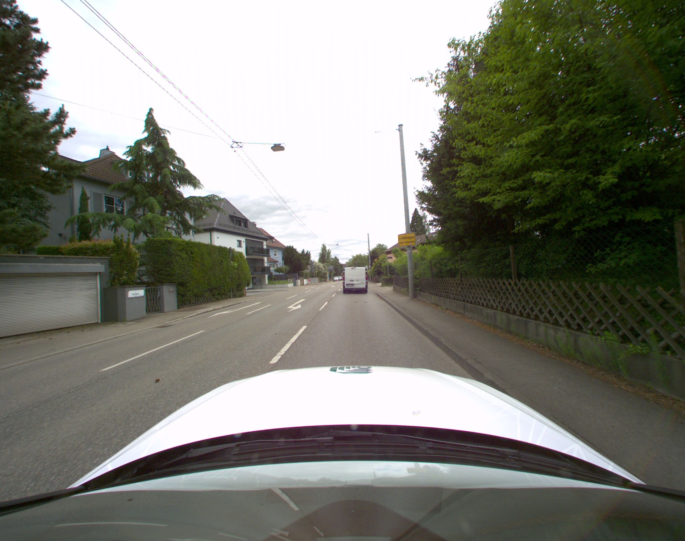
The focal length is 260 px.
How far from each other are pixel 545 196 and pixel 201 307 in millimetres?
15254

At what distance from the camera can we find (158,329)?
870cm

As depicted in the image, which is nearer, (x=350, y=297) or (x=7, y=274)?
(x=7, y=274)

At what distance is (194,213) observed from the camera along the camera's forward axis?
66.4 feet

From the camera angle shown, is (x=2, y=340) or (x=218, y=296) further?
(x=218, y=296)

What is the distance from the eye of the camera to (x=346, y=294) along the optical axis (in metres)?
17.3

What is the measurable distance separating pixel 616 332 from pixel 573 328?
23.9 inches

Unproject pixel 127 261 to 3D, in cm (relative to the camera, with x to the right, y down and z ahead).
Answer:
(-938, -30, 1092)

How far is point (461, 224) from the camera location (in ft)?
22.5

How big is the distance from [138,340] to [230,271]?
1144 centimetres

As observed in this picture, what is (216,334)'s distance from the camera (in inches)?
267

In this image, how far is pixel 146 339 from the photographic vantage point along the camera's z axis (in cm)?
706

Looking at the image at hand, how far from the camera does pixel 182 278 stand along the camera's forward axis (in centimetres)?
1330

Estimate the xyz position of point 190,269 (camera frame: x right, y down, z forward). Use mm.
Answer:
(-8444, 4, 13811)

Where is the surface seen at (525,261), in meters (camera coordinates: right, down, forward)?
(3.98, -0.17, 5.73)

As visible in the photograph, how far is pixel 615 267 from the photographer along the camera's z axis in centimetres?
391

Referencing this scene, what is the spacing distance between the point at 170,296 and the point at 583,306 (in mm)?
15140

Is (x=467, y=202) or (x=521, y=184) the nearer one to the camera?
(x=521, y=184)

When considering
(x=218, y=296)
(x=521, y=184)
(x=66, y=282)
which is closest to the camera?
(x=521, y=184)

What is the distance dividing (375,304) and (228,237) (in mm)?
26615

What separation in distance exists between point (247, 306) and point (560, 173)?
13.1 m

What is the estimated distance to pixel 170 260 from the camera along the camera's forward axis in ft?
42.1

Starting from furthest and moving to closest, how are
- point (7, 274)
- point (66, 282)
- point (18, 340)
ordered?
point (66, 282)
point (7, 274)
point (18, 340)
